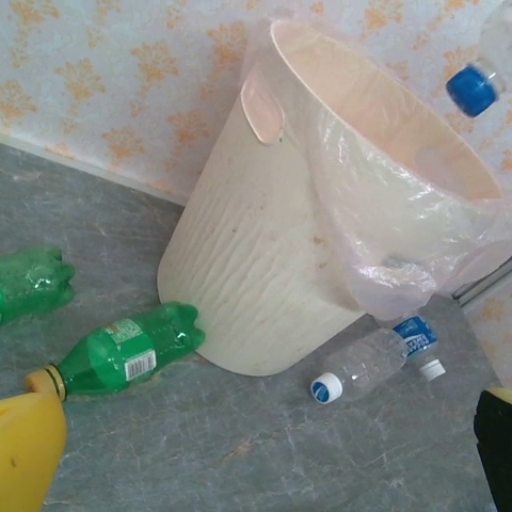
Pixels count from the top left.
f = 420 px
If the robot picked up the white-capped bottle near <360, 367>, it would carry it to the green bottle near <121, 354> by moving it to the left in the frame.
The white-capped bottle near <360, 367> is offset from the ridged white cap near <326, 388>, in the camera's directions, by 1.7 inches right, 0.7 inches up and 1.0 inches forward.
